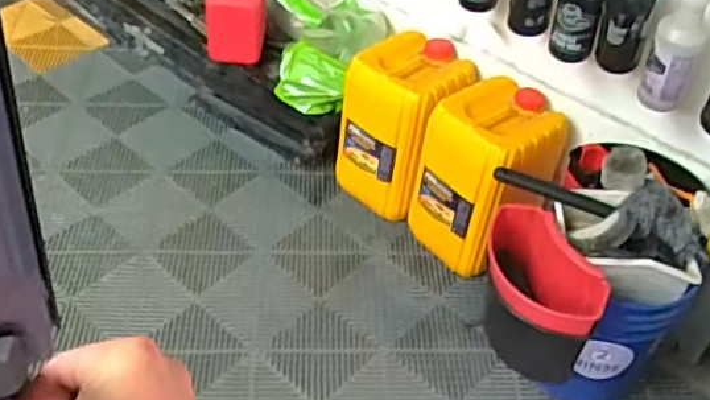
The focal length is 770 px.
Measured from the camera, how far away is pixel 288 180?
6.530 feet

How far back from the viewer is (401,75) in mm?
1721

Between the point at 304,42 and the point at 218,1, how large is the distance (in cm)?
24.4

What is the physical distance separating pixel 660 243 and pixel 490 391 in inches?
18.98

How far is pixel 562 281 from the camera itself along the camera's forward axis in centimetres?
132.9

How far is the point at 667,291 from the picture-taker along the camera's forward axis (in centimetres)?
138.9

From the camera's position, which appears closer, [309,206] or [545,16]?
[545,16]

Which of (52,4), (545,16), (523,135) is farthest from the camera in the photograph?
(52,4)

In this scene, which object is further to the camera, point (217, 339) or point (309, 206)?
point (309, 206)

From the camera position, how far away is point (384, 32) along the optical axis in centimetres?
187.7

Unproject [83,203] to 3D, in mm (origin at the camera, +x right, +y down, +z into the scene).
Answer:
(-686, 10, 1940)

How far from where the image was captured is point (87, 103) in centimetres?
217.3

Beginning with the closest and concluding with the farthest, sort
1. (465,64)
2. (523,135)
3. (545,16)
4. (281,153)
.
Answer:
(545,16) → (523,135) → (465,64) → (281,153)

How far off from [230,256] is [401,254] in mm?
413

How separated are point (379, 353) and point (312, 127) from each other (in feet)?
1.98

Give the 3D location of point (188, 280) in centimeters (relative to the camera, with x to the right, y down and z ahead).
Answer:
(-38.7, 18.7, 177.8)

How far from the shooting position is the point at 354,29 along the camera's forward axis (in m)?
1.91

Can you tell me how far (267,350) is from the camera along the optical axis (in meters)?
1.66

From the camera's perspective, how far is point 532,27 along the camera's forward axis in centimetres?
147.5

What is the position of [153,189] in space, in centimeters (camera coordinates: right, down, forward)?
(-52.2, -2.7, 198.9)

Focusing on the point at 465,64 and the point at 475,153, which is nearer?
the point at 475,153

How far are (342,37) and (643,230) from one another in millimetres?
934

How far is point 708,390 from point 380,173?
2.862 ft
